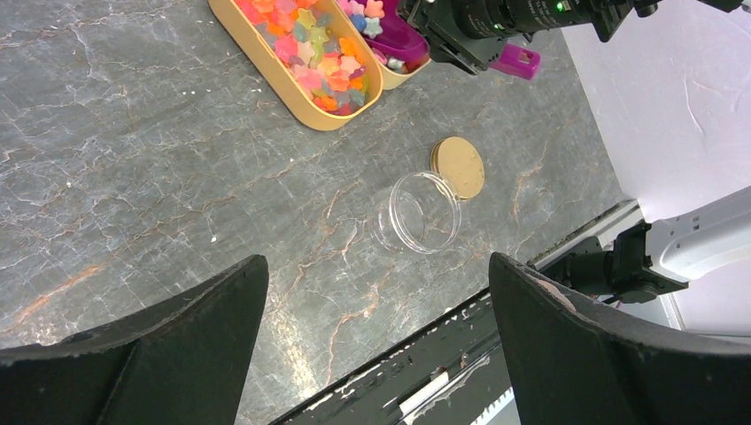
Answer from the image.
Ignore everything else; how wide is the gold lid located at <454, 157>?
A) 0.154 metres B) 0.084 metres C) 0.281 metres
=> B)
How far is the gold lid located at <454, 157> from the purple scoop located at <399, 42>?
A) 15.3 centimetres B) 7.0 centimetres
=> A)
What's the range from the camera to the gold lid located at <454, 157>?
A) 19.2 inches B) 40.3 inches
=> A)
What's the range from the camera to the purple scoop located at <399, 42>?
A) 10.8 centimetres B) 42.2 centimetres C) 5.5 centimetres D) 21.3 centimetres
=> B)
